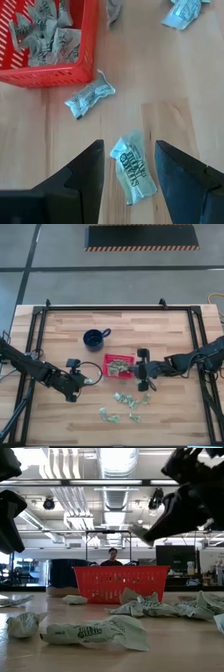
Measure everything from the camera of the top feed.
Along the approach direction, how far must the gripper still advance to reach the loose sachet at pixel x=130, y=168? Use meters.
0.051 meters

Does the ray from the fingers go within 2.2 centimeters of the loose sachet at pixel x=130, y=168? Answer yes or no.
No

